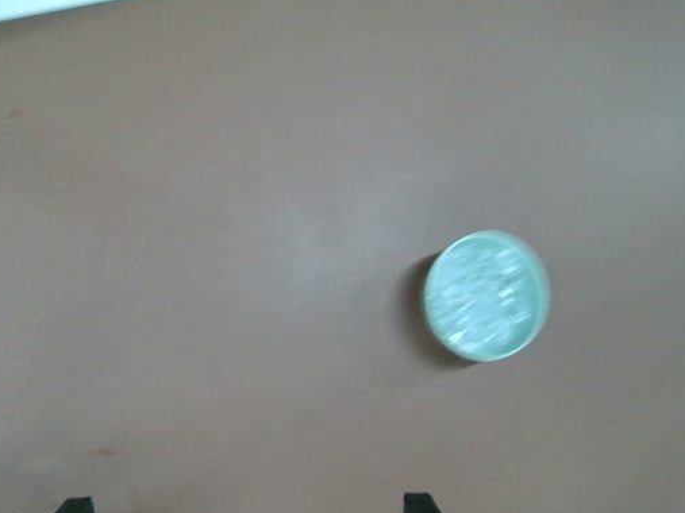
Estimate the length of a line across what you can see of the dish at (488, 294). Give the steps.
Actual size: about 13.5 cm
Edges: (442, 252), (531, 341)
Size in the image = sqrt((531 - 442)^2 + (341 - 252)^2) = 126 px
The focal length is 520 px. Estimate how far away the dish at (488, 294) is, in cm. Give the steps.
Depth = focal length * actual size / size in the image = 520 * 13.5 / 126 = 55.7 cm
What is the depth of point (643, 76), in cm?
65.2
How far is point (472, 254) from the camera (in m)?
0.56
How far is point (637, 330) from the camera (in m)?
0.64
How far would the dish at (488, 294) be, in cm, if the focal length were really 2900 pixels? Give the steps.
Depth = focal length * actual size / size in the image = 2900 * 13.5 / 126 = 310.7 cm
